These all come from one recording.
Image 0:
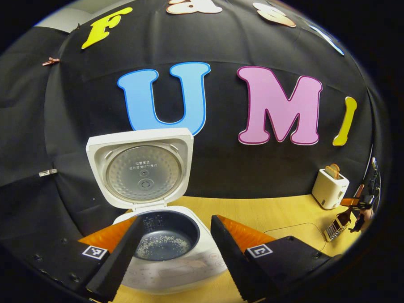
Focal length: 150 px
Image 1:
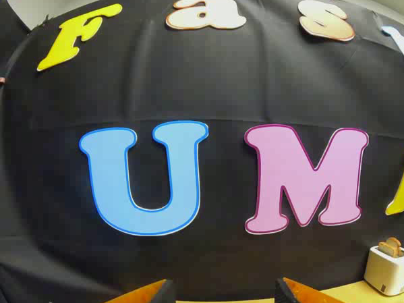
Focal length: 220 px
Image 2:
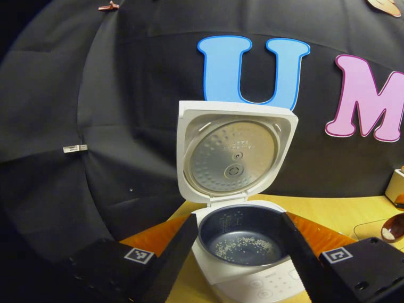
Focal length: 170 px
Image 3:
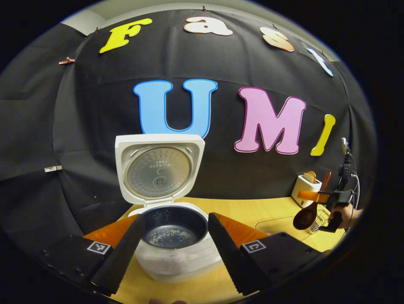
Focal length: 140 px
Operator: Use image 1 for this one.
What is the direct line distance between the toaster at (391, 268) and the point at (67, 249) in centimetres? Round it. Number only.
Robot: 102
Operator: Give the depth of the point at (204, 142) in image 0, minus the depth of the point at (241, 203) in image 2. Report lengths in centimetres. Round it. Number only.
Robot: 11
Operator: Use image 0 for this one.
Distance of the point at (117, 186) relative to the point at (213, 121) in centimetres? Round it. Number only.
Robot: 36
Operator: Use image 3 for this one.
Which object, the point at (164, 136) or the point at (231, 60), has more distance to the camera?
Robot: point at (231, 60)
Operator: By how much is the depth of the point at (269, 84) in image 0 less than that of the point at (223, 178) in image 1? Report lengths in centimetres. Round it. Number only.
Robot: 12
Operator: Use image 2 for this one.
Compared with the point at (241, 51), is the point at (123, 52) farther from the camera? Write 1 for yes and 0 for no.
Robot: 1
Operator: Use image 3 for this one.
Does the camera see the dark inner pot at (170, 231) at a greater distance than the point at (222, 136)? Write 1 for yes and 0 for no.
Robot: 0
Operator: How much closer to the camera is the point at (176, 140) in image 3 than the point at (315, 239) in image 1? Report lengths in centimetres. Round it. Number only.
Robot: 18
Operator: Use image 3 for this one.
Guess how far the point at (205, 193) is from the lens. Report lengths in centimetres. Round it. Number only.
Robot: 69
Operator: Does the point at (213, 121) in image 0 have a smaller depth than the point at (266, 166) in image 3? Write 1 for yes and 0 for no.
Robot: 1
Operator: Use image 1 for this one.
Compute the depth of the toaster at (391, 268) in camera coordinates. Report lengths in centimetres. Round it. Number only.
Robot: 36
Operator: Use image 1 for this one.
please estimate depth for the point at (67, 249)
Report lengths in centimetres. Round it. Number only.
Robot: 53
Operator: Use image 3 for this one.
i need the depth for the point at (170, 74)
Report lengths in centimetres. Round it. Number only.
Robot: 44
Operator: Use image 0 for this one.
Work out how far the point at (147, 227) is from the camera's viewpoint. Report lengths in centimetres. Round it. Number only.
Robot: 36
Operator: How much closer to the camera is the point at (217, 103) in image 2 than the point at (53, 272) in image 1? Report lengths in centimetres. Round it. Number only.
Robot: 24
